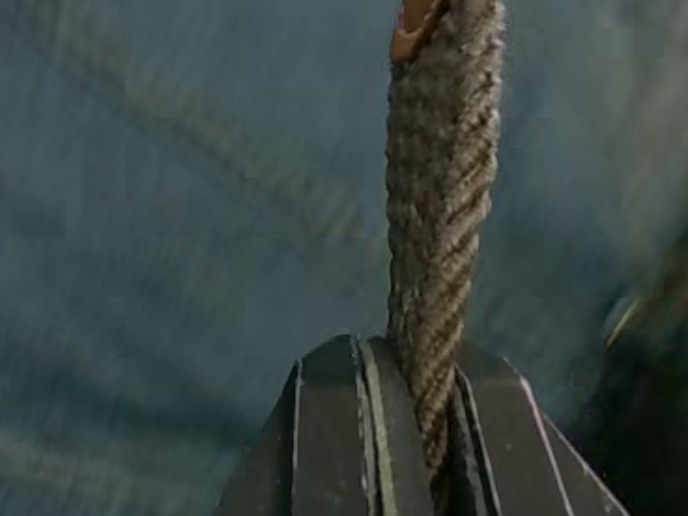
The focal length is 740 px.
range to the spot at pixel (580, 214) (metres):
0.233
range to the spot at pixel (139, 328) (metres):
0.161
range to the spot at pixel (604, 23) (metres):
0.288
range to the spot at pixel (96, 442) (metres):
0.149
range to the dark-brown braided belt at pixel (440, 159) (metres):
0.076
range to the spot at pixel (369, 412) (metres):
0.071
